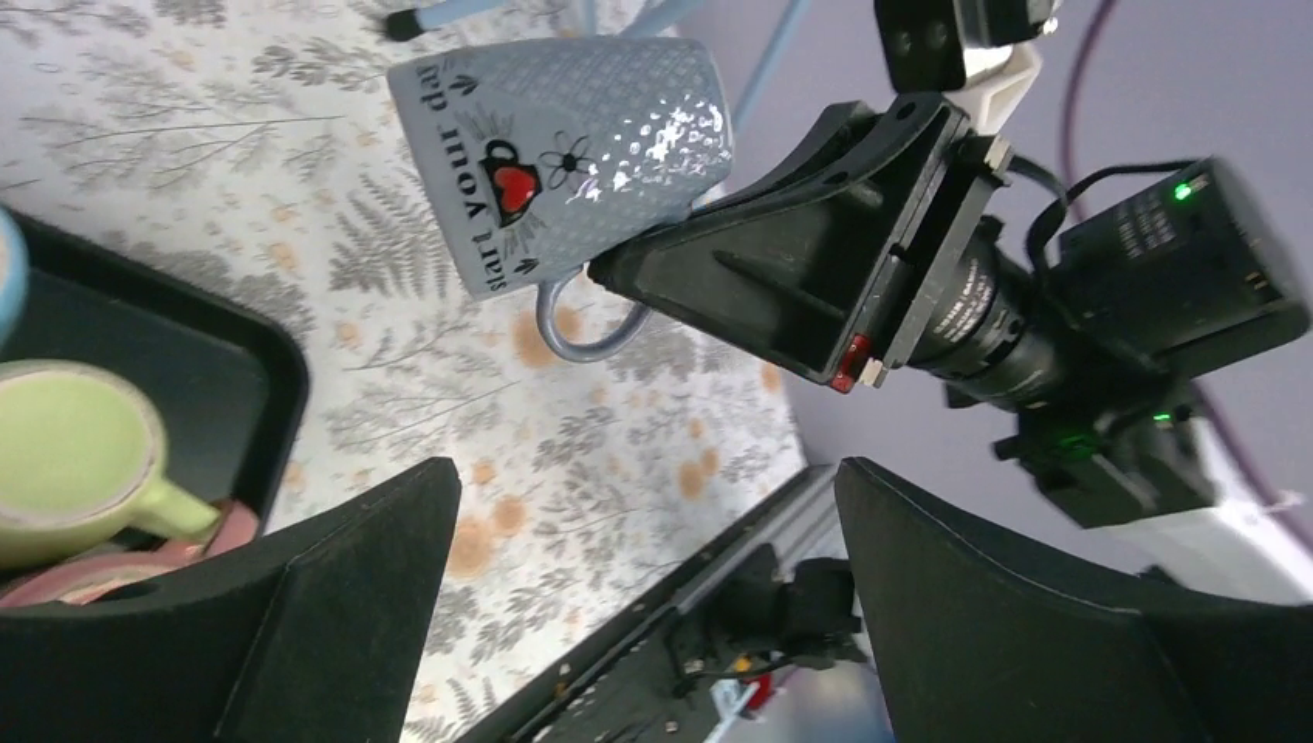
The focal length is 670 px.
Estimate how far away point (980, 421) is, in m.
0.787
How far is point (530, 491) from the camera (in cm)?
50.8
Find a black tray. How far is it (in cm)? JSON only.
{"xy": [116, 318], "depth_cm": 33.1}
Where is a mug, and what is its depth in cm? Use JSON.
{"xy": [84, 445], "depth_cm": 23.4}
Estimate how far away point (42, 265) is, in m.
0.309
